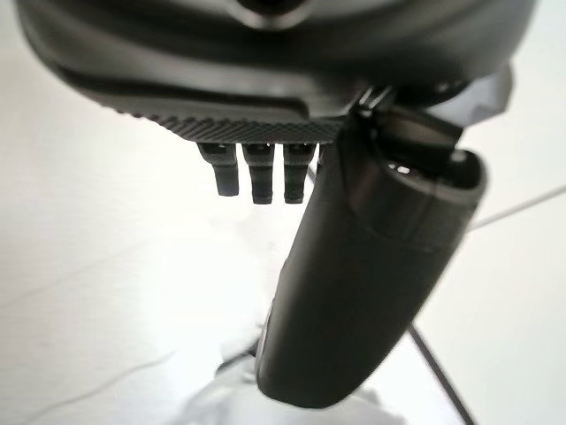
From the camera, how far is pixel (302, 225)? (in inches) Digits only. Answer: 2.7
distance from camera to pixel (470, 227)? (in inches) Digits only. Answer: 15.0
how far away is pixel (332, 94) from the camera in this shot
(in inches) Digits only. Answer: 2.0
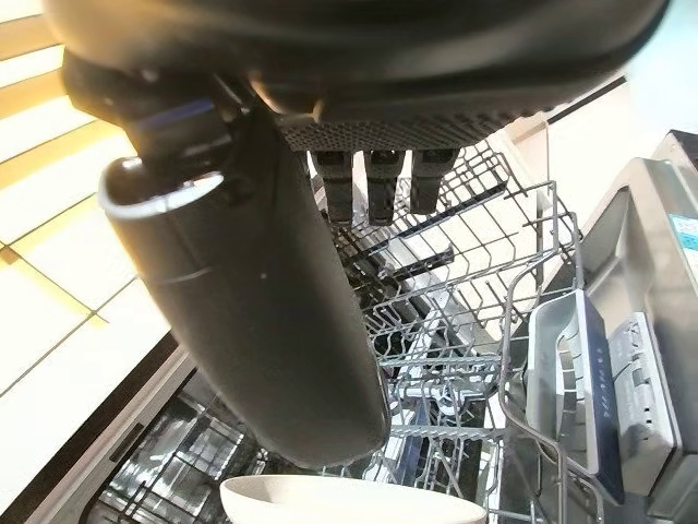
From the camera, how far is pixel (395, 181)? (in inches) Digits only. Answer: 6.0
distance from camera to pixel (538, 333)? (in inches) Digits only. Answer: 12.3
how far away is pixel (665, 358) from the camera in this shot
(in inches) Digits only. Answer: 9.8
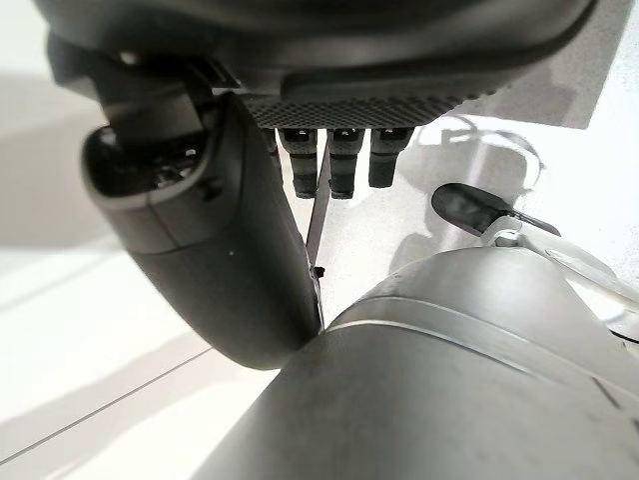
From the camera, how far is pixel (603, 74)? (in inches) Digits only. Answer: 18.0
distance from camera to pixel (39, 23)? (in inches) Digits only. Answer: 8.3
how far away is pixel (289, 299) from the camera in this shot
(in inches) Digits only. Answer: 2.8
